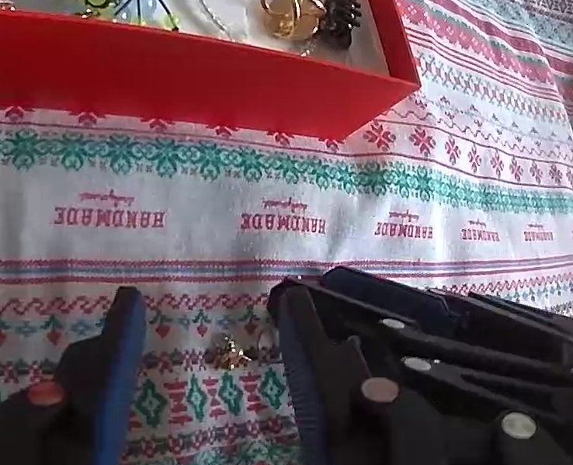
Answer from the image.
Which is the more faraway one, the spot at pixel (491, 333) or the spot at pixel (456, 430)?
The spot at pixel (491, 333).
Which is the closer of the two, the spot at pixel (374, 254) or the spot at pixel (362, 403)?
The spot at pixel (362, 403).
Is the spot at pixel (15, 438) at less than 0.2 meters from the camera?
Yep.
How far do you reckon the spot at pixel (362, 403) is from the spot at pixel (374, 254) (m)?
About 0.143 meters.
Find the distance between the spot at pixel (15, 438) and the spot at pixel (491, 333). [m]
About 0.163 meters.
